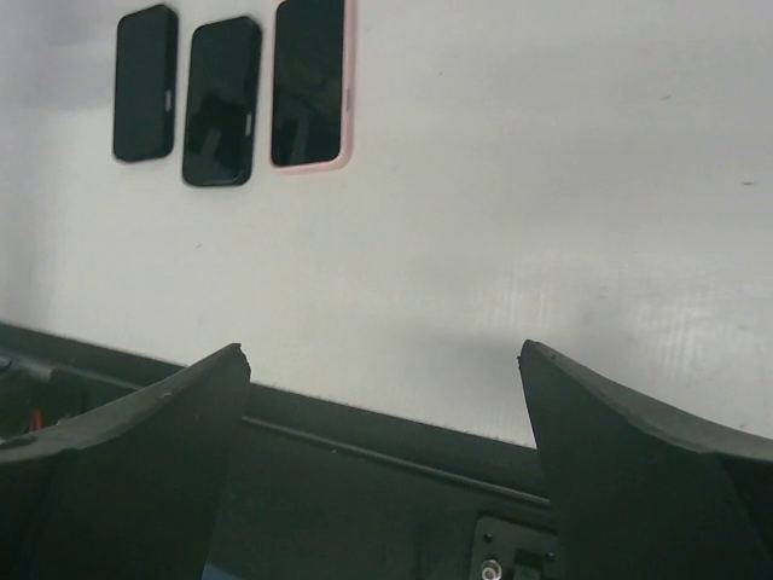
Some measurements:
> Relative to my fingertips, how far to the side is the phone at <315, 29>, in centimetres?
left 5.8cm
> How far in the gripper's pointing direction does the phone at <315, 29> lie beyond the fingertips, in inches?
about 12.9in
